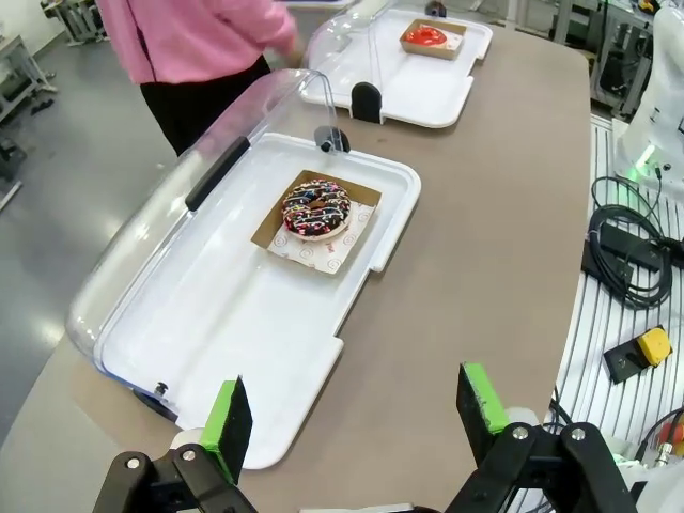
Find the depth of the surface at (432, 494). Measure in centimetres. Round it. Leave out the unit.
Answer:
35
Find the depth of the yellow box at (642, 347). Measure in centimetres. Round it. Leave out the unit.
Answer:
51
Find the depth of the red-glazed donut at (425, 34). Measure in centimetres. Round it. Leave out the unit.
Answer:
75
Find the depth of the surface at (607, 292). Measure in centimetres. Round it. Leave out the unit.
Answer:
59
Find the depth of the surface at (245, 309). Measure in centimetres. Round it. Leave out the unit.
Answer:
48
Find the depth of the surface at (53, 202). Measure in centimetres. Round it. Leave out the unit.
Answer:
206
